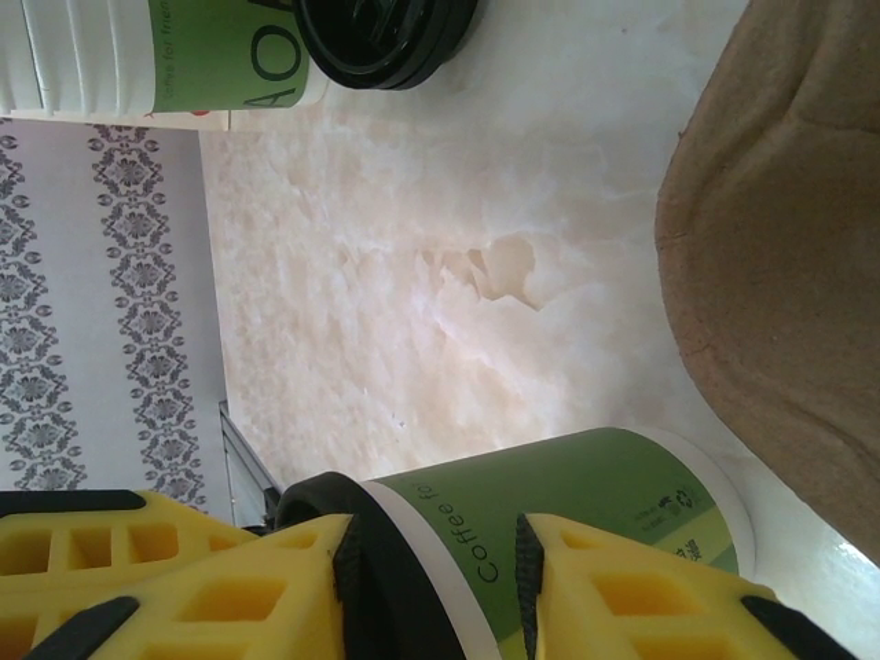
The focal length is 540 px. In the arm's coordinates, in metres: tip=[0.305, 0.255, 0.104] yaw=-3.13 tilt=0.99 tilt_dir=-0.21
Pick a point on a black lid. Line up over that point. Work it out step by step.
Black lid: pixel (371, 44)
Spot straight below the gripper: (738, 411)
Error right in the image: about -0.155 m
Error up in the image: about 0.118 m
Image right, in the arm's axes = (cos(yaw), sin(yaw)) = (cos(-3.13), sin(-3.13)) = (-1.000, -0.012)
Image up, in the arm's axes = (-sin(yaw), cos(yaw)) = (0.012, -1.000)
Move = error right * image right + error up * image up = -0.155 * (-1.000, -0.012) + 0.118 * (0.012, -1.000) = (0.156, -0.116) m
Goal = tip + move = (0.305, 0.255) + (0.156, -0.116) = (0.461, 0.139) m
Distance to move = sqrt(0.156^2 + (-0.116)^2) = 0.194 m
Lined up before moving (within 0.02 m)? 0.194 >= 0.02, so no
